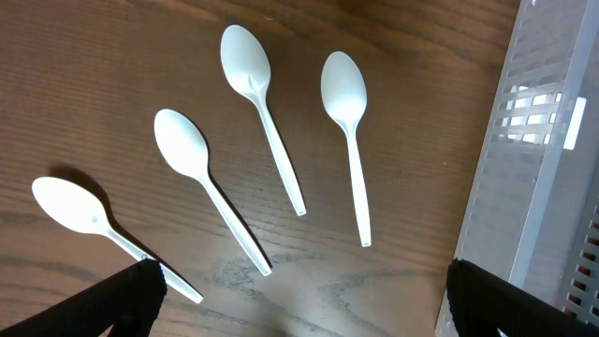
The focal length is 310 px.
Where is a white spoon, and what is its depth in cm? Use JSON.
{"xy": [342, 80], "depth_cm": 25.2}
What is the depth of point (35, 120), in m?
0.255
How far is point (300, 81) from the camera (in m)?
0.256
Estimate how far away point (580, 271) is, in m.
0.267
